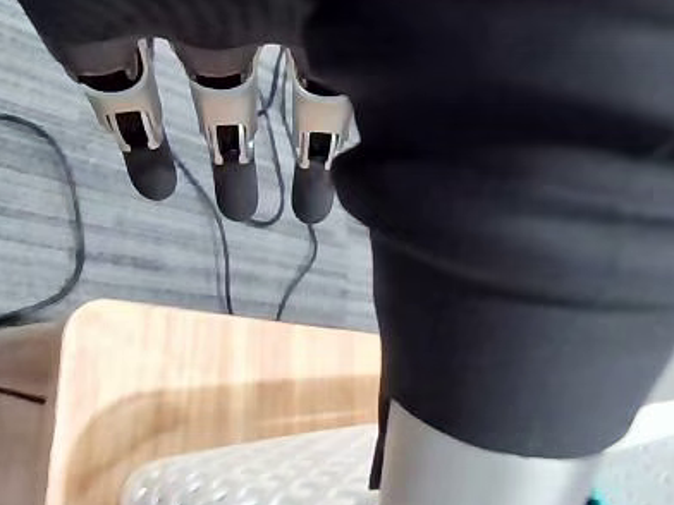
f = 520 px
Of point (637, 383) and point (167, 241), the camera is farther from point (167, 241).
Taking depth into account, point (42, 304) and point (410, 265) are 63 centimetres apart.
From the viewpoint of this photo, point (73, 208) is 63 centimetres away.
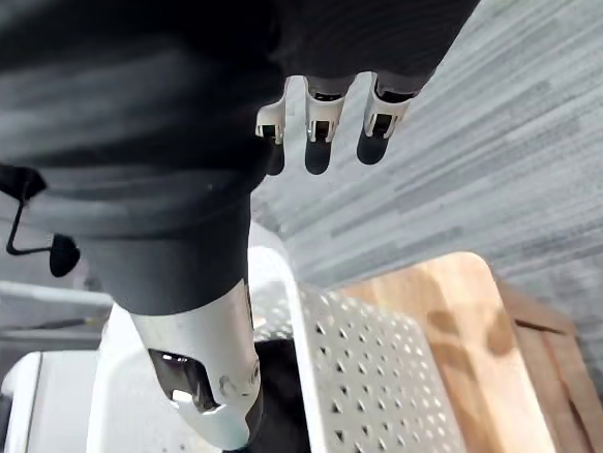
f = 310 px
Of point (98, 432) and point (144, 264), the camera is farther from point (98, 432).
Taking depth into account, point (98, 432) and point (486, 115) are 87 centimetres apart.
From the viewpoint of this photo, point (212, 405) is 9 centimetres away.
